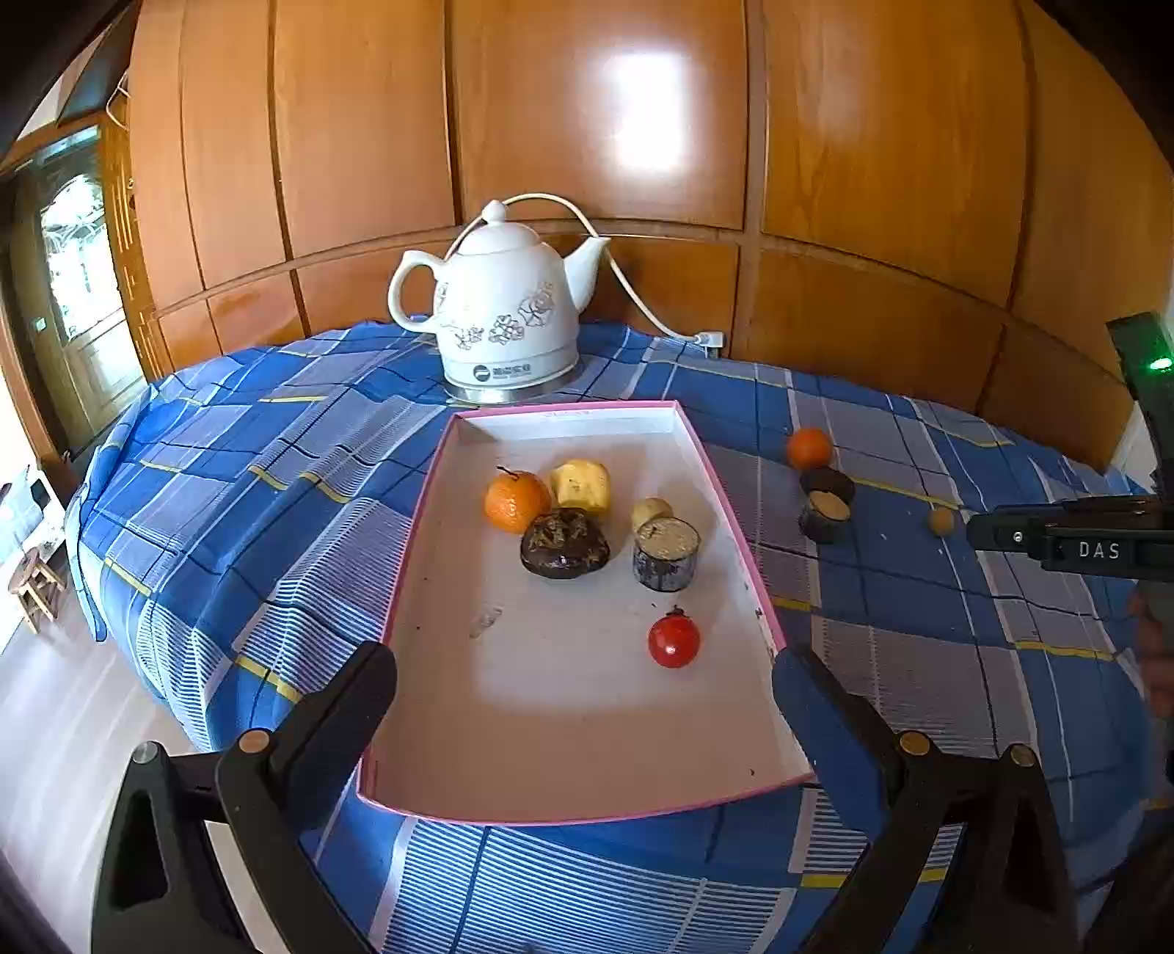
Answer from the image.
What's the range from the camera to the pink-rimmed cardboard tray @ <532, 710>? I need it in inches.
7.9

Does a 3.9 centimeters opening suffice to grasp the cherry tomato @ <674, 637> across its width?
Yep

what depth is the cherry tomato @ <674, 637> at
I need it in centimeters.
20.3

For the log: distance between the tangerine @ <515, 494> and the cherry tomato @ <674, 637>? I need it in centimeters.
12.9

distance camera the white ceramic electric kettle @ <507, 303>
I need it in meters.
0.379

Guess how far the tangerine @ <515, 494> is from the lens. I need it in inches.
10.7

